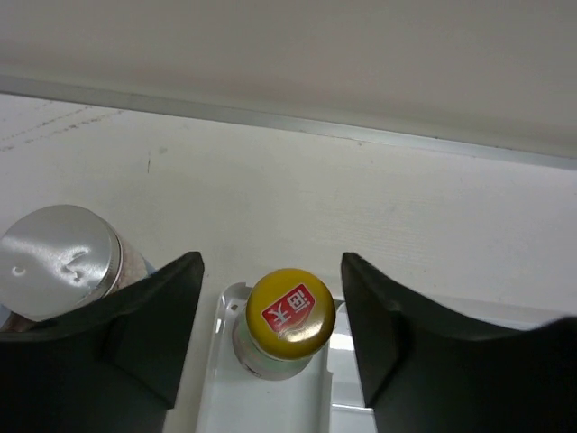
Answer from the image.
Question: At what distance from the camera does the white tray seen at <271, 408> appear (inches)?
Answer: 11.1 inches

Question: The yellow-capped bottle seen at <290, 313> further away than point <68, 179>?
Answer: no

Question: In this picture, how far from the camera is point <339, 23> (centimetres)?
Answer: 30.0 centimetres

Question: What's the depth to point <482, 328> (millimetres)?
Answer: 67 millimetres

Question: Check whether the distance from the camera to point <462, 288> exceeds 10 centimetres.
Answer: yes

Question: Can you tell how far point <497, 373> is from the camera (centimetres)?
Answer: 4.6 centimetres

